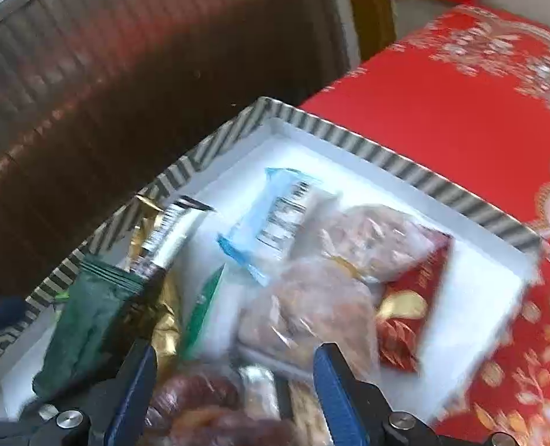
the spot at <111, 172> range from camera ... 45.7 cm
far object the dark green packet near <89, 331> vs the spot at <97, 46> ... the spot at <97, 46>
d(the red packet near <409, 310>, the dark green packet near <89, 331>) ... 17.2 cm
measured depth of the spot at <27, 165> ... 36.6 cm
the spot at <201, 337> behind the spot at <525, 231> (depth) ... 3.9 cm
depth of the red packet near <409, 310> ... 17.2 cm
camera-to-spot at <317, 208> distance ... 22.4 cm
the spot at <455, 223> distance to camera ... 19.7 cm
